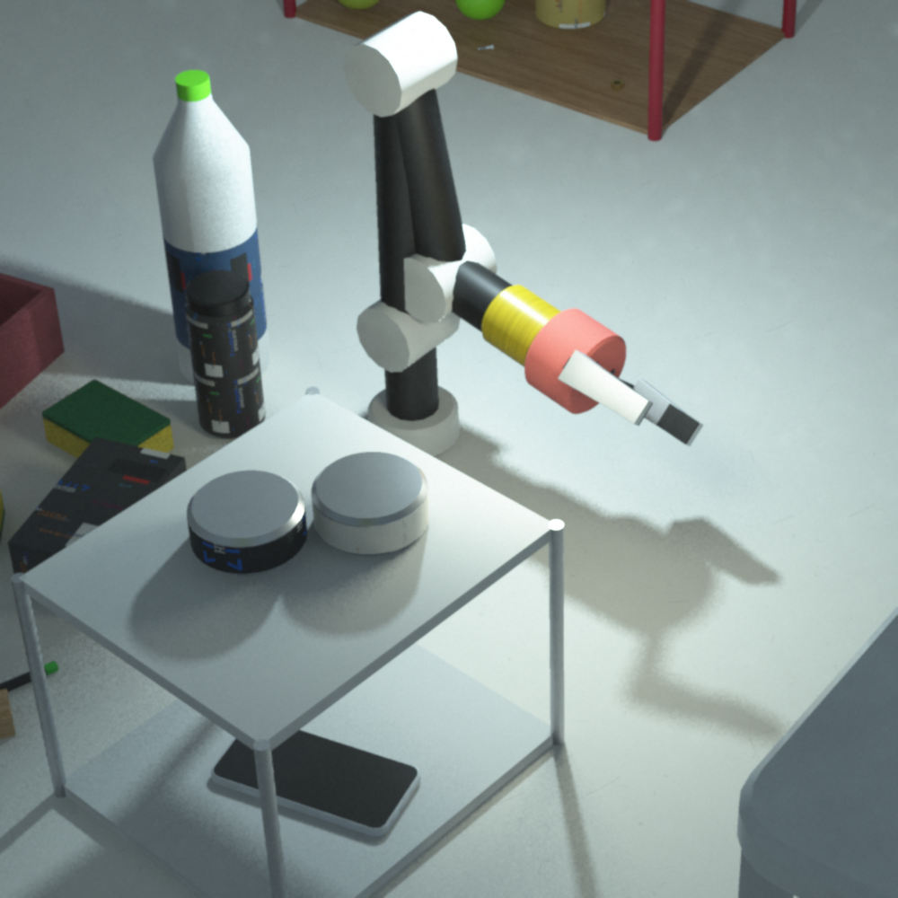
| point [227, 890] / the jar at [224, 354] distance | 0.6 m |
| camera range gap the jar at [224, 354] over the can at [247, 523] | 0.4 m |
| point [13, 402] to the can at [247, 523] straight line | 0.6 m |
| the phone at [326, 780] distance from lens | 1.7 m |
